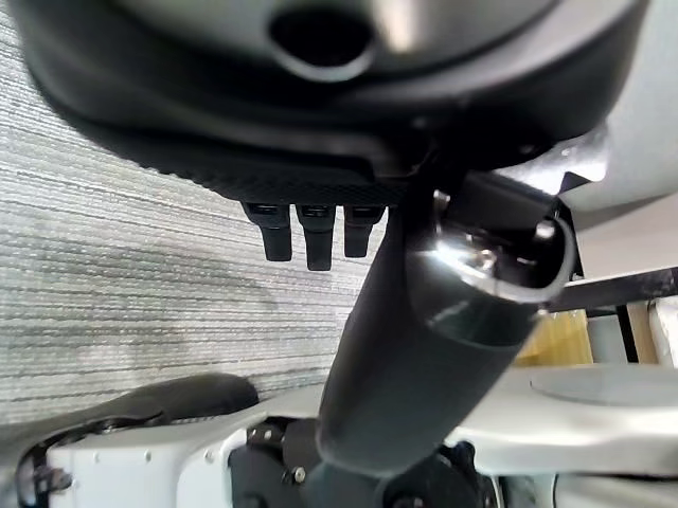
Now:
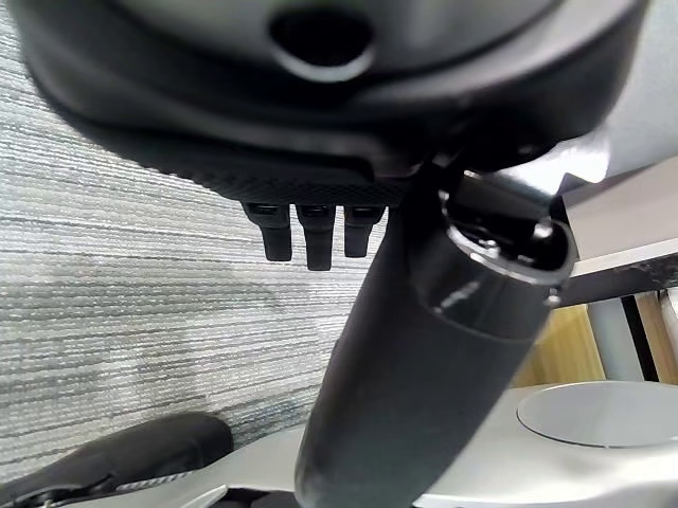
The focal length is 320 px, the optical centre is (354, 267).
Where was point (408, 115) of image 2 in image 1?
on the gripper
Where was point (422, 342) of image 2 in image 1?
on the gripper
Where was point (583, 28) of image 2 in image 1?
on the gripper
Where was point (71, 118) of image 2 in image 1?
on the gripper
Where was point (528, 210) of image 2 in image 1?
on the gripper
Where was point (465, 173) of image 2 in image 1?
on the gripper
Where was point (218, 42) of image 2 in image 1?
on the gripper
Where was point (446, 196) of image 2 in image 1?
on the gripper
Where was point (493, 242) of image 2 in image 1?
on the gripper
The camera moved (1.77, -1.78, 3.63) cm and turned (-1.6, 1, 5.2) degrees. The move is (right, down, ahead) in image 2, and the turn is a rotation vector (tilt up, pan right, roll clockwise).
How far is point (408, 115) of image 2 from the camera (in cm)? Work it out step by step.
Same point in image 1: it moves with the camera, so can't triangulate
Depth by eye ≈ 4.8 cm
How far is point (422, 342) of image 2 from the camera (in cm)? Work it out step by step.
Same point in image 1: it moves with the camera, so can't triangulate
Depth by eye ≈ 6.2 cm
